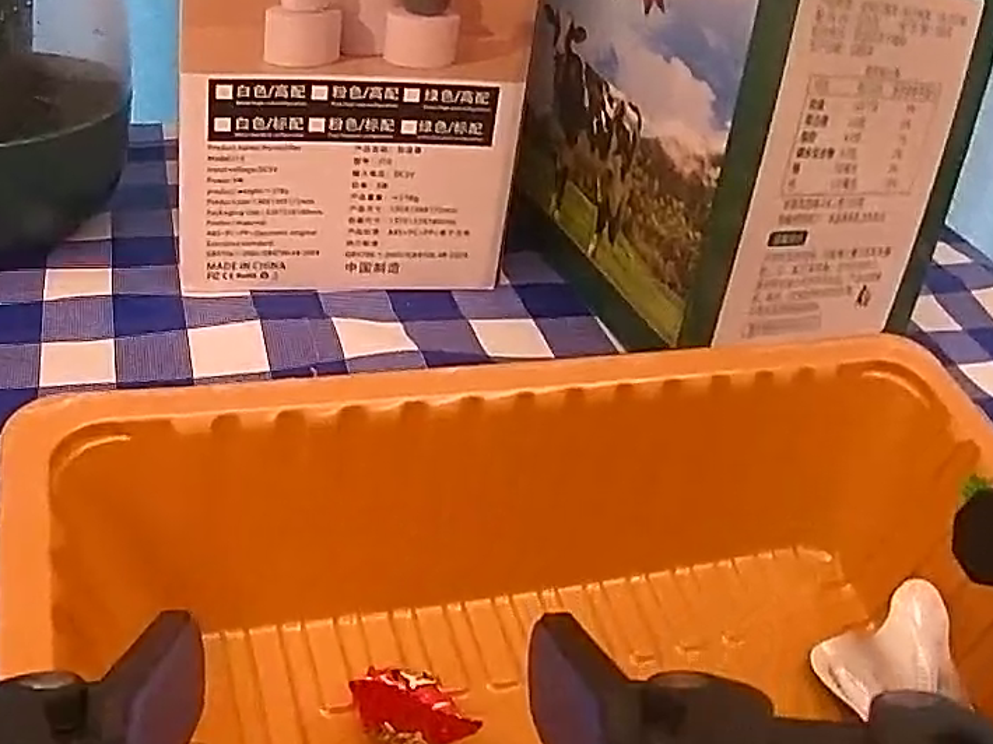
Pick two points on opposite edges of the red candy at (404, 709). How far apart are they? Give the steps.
Real size ≈ 2.6 cm
Edge pixels: (354, 709), (460, 709)
Size in the image = 460 - 354 = 106 px
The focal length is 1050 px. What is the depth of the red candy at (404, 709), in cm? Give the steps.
Distance from the camera = focal length × real size / size in the image = 1050 × 2.6 / 106 = 25.8 cm
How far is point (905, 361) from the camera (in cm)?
29.6
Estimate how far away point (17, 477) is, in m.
0.225
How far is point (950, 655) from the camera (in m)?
0.269
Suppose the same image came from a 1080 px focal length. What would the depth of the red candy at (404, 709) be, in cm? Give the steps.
Distance from the camera = focal length × real size / size in the image = 1080 × 2.6 / 106 = 26.5 cm
